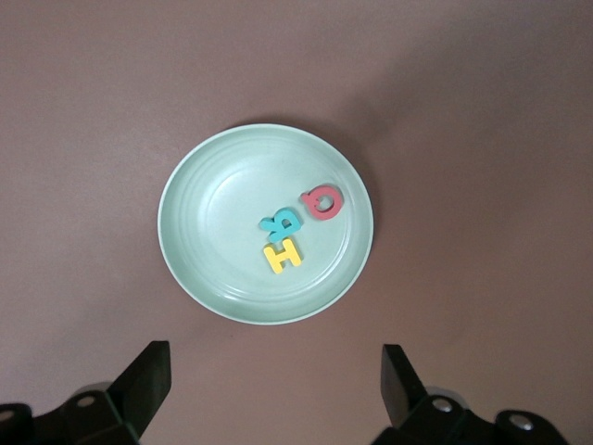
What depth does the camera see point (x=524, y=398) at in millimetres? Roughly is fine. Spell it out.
four hundred fifty-six millimetres

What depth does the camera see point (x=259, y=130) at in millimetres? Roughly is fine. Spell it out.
three hundred three millimetres

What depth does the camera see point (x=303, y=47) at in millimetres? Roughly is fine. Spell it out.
three hundred four millimetres

